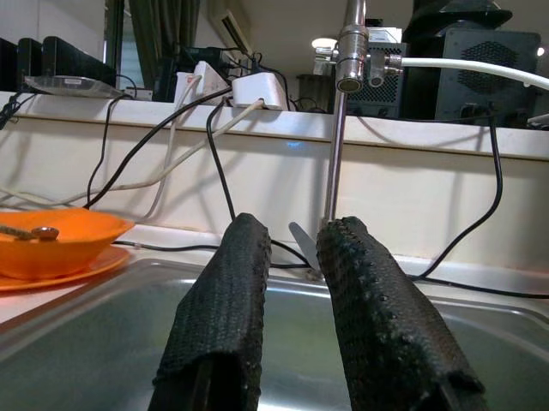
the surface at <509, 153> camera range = 465 millimetres
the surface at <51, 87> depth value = 524 millimetres
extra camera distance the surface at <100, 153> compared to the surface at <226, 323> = 517 millimetres
